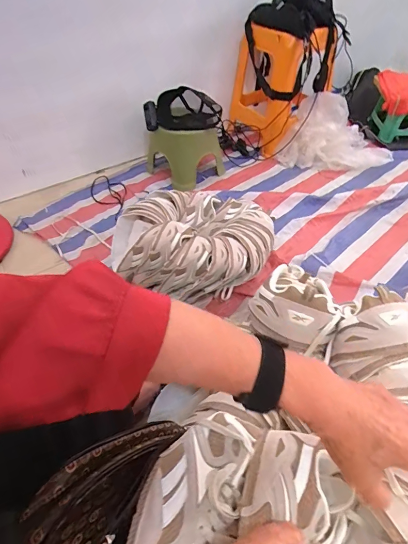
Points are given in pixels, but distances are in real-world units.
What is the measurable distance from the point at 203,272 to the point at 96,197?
3.135 ft

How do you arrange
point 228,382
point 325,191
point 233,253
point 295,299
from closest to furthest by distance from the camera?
point 228,382 → point 295,299 → point 233,253 → point 325,191

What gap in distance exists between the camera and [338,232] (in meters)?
1.233

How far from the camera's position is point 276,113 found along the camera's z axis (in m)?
1.508

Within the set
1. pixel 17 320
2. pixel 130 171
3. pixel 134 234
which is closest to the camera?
pixel 17 320

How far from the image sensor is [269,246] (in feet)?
3.321

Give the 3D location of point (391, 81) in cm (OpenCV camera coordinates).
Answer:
(90.0, -91.5, 156.5)

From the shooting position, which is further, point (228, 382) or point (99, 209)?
point (99, 209)

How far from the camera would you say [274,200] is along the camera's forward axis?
134.3cm

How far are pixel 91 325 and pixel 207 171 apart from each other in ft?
5.000

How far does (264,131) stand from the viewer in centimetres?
158.2

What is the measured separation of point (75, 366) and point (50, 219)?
141.9cm

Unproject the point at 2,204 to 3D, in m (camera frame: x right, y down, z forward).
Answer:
(-1.041, -0.348, 1.684)

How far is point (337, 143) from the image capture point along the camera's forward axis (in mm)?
1535

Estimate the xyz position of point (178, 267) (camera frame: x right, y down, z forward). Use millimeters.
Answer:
(-70, -14, 910)

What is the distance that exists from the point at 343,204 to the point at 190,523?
1.268m

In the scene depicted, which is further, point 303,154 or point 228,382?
point 303,154

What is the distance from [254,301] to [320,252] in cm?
68.3

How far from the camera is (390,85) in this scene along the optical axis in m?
1.590

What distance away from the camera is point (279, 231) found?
48.04 inches

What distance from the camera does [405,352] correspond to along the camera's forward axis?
44.9cm

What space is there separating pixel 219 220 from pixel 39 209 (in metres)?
1.020

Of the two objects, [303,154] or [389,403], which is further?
[303,154]
